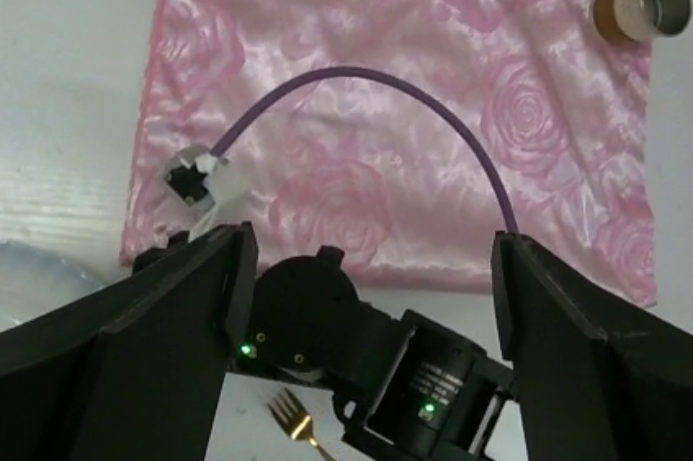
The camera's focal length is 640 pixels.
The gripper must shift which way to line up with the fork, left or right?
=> Left
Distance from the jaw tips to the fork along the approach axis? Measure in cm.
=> About 9.1 cm
